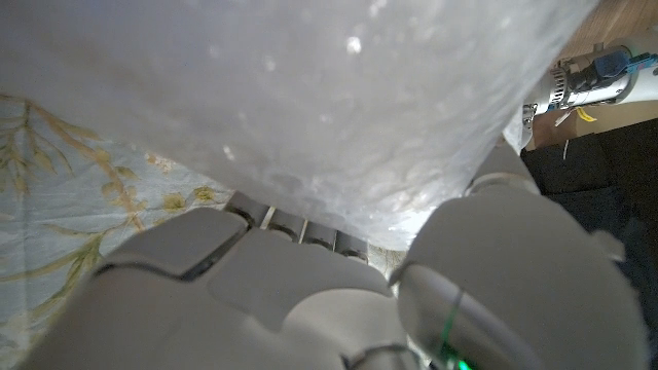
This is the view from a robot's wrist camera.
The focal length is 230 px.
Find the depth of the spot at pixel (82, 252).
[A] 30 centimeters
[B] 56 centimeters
A
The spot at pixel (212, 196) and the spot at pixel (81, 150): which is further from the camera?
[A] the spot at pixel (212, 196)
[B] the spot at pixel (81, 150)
A
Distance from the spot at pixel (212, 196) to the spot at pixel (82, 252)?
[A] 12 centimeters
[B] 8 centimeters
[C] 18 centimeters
C
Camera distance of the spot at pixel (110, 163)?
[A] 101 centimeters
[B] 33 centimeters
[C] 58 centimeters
B
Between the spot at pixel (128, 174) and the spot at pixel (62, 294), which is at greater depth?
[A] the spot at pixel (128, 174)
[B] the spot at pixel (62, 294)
A
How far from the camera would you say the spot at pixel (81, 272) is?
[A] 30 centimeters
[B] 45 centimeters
A
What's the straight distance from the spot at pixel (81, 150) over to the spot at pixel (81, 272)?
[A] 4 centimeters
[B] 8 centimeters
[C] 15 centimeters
C
